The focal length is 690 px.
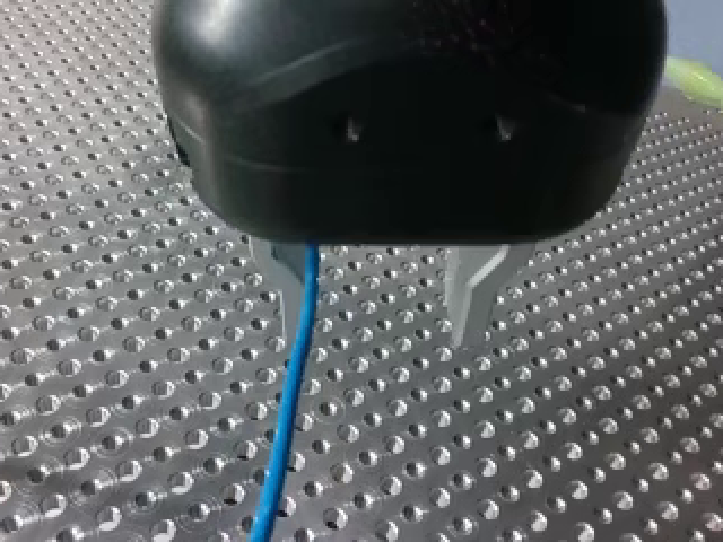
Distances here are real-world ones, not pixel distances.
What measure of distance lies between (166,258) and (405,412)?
142 millimetres

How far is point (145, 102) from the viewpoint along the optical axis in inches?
17.65

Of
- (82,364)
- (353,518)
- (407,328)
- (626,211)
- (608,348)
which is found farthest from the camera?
(626,211)

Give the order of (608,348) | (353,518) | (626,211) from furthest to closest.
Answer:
1. (626,211)
2. (608,348)
3. (353,518)

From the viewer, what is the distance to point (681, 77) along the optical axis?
0.704 m

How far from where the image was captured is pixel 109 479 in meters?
0.247

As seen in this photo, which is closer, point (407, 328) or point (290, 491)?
point (290, 491)

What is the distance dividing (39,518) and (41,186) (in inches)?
7.66

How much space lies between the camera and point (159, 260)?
33.9cm

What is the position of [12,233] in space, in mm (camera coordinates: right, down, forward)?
(-171, -18, 331)

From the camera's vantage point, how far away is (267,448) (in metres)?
0.273

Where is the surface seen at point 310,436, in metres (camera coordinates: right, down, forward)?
(-0.021, 0.069, 0.281)

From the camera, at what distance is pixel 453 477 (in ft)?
0.928

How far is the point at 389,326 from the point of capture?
34.3 centimetres

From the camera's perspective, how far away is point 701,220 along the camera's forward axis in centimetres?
49.4

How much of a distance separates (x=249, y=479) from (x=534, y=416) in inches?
5.34

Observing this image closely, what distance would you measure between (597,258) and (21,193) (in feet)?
1.087

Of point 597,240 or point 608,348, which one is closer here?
point 608,348

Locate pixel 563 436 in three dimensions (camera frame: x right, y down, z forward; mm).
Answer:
(91, 75, 313)

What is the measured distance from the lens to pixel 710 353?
38.7 centimetres

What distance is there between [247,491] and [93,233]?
16.3cm

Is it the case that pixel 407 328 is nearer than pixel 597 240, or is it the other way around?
pixel 407 328

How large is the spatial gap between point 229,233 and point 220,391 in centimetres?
10.7
